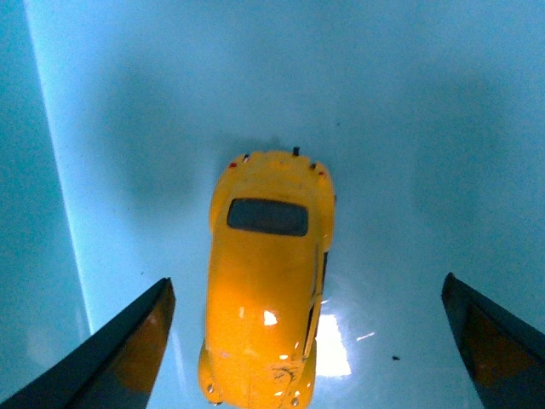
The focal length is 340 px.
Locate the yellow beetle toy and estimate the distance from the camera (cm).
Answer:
(268, 273), 9.7 cm

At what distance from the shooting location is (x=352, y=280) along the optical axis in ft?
0.479

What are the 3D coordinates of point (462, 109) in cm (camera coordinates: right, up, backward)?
(7.5, 3.9, -13.3)

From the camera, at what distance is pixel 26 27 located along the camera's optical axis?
0.464 feet

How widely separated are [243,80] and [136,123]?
5.1 centimetres

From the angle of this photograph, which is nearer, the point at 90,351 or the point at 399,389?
the point at 90,351

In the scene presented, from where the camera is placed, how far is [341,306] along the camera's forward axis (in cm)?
14.8

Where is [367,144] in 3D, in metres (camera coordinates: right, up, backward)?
(0.039, 0.027, -0.139)

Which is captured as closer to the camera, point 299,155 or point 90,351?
point 90,351

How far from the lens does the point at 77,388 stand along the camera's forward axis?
0.198 ft

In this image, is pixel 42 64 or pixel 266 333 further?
pixel 42 64

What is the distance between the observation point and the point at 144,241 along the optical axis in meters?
0.157

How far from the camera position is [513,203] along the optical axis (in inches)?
5.31

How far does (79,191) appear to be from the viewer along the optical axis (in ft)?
0.509

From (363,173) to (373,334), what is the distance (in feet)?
0.231

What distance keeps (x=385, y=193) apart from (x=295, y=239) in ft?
0.194

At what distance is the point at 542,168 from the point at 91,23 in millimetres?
197

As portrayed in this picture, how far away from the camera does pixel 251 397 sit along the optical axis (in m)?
0.105
